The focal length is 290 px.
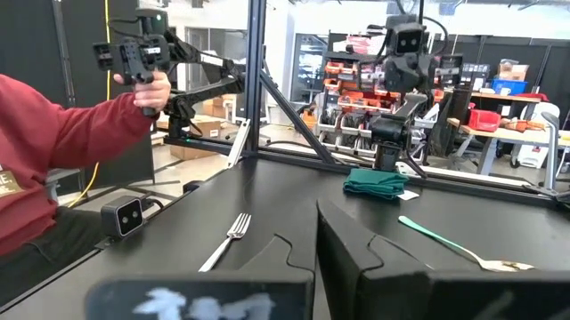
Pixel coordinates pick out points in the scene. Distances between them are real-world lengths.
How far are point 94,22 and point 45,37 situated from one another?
0.324 meters

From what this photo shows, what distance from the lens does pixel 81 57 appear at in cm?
202.1

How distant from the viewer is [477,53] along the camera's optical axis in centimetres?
363.2

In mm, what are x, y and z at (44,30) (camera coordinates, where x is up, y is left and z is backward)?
(856, 1593, -1855)

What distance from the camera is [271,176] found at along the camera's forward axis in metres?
0.670

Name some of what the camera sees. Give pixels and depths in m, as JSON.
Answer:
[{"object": "red sleeve", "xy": [61, 124], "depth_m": 0.611}]

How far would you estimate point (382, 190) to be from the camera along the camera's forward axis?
58.7 centimetres

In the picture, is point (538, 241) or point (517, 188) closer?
point (538, 241)

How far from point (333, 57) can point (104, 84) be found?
1.757 meters

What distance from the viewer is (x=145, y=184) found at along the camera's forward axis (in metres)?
2.498

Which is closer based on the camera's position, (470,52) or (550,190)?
(550,190)

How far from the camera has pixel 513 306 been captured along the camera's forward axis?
34mm

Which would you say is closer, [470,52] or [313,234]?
[313,234]

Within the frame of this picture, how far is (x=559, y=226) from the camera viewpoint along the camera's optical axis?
0.528 meters

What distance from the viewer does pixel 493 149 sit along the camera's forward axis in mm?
2226

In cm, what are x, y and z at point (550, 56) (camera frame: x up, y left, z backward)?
(125.9, -319.4, -340.7)

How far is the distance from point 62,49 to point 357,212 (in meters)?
2.347

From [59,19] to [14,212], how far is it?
1.951m
